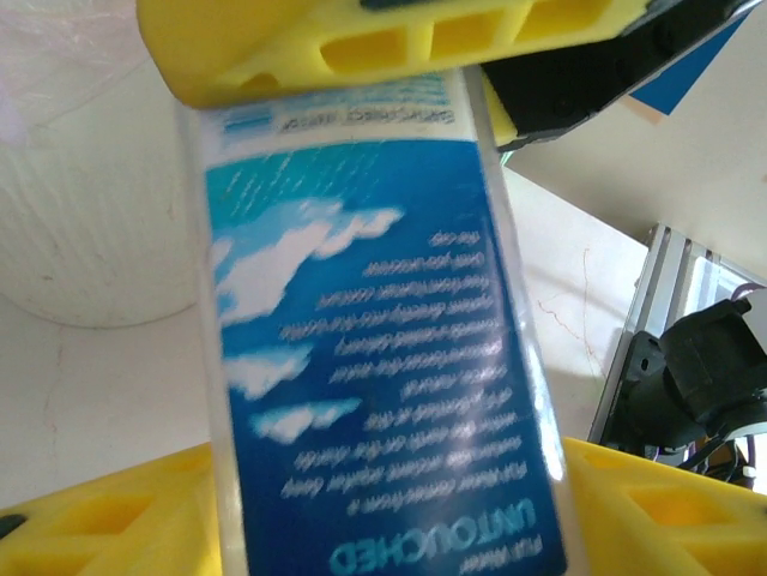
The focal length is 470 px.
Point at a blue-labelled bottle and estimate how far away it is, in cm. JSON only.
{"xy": [370, 335], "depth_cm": 6.1}
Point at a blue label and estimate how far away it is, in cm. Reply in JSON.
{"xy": [370, 360], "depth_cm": 6.0}
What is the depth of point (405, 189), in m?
0.065
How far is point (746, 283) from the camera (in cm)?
59.3
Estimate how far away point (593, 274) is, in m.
0.548
